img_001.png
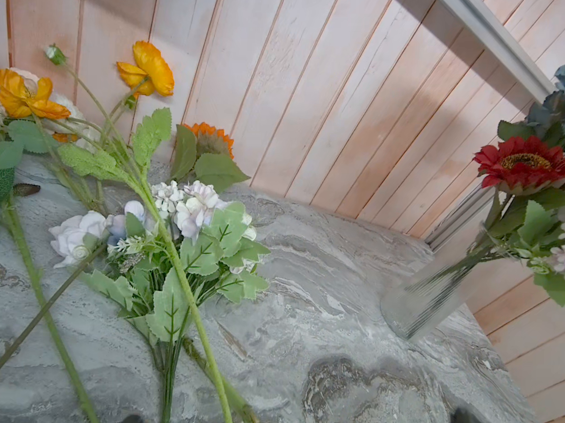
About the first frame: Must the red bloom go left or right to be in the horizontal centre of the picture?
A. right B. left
B
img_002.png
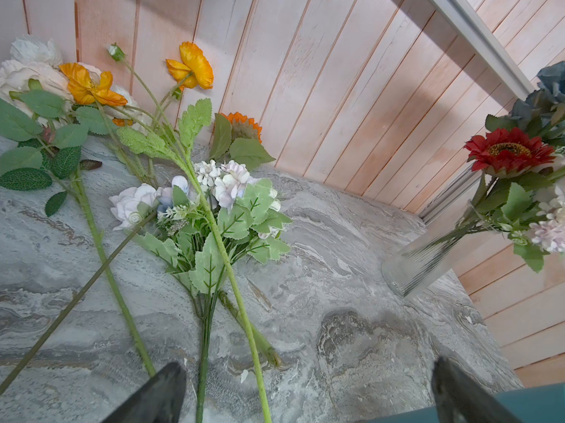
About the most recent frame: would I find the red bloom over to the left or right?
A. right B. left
A
